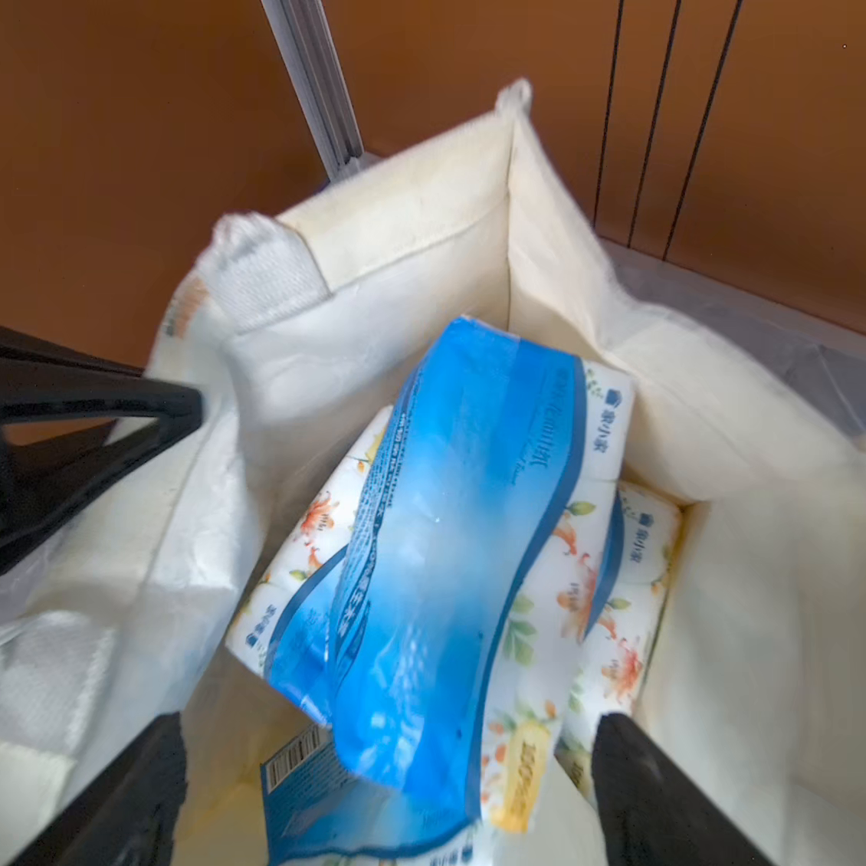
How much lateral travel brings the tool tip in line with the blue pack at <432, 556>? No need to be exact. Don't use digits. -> right: one centimetre
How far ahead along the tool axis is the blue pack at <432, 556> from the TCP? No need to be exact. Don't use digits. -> six centimetres
